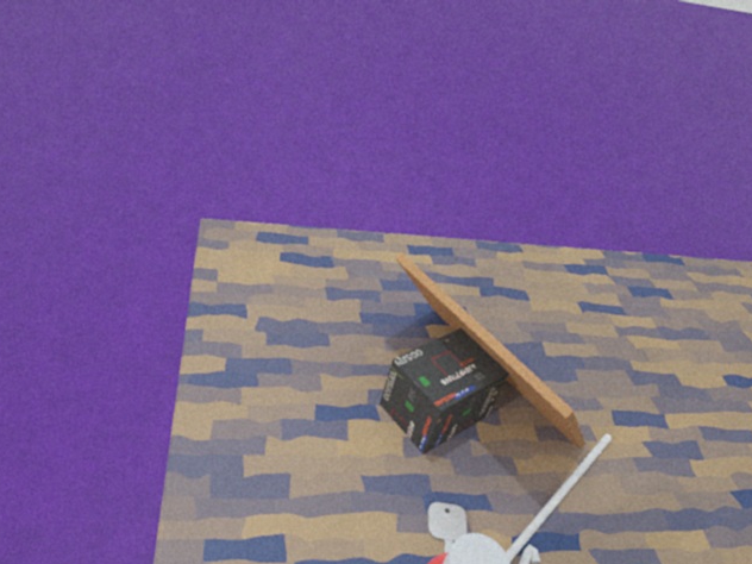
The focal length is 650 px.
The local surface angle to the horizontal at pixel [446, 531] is 0 degrees.
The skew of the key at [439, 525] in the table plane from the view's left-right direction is 87 degrees.
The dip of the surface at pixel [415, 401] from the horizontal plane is 90 degrees.
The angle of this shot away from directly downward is 50 degrees.
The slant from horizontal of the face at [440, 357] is 0 degrees.
